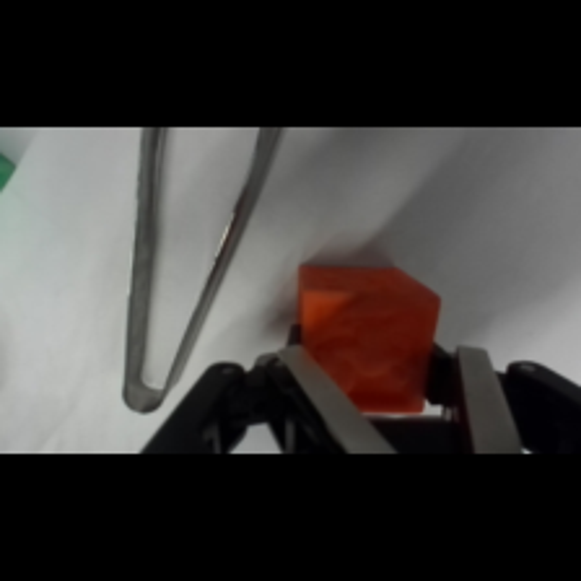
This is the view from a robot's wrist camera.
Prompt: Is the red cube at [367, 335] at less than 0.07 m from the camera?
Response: No

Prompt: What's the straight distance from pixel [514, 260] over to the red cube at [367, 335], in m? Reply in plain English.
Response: Best guess: 0.112 m.

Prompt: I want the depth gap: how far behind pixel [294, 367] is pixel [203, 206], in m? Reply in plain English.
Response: Estimated 0.058 m.

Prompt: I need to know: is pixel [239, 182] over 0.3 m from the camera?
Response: No

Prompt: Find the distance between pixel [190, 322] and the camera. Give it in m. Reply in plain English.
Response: Approximately 0.178 m.

